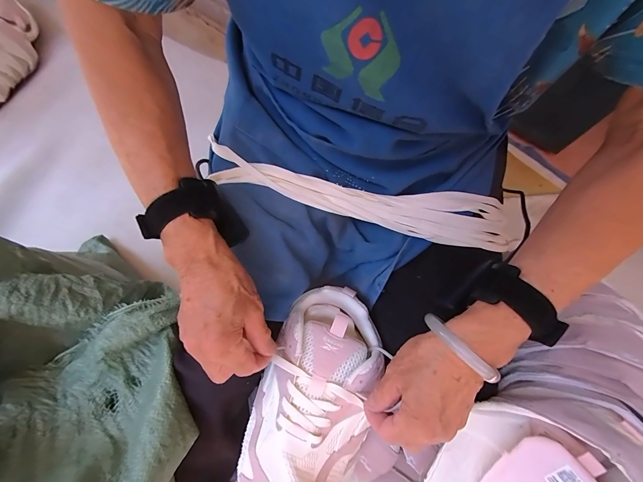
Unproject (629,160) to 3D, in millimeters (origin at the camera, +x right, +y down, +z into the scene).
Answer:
(216, -57, 211)

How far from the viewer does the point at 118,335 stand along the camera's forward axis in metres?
0.38

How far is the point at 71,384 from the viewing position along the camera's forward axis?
0.38 m

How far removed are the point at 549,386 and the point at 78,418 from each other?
1.670 feet

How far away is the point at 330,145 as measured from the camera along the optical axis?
0.32m

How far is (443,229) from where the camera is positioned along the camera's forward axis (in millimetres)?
336

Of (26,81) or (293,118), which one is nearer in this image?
(293,118)

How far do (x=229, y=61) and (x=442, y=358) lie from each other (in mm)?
397

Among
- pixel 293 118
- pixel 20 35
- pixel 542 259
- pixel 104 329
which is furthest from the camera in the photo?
pixel 20 35

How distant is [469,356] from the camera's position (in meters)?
0.21

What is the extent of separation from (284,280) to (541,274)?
23.0 cm

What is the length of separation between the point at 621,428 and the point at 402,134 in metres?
0.29

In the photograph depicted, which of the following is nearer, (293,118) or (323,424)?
(323,424)

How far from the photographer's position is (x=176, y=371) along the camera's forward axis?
0.35 m

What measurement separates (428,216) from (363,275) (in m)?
0.11

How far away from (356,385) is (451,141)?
0.28 meters

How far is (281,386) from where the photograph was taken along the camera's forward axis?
0.998 ft

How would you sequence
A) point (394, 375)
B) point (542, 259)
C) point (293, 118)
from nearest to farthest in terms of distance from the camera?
1. point (542, 259)
2. point (394, 375)
3. point (293, 118)

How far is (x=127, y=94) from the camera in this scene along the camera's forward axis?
0.23 meters

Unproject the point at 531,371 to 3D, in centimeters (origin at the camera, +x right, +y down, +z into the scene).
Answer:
(20.4, 12.7, 29.1)

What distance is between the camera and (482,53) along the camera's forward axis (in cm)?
20.1

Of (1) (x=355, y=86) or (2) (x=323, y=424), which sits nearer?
(1) (x=355, y=86)

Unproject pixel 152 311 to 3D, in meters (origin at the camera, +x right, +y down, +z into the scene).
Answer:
(-0.220, 0.092, 0.392)
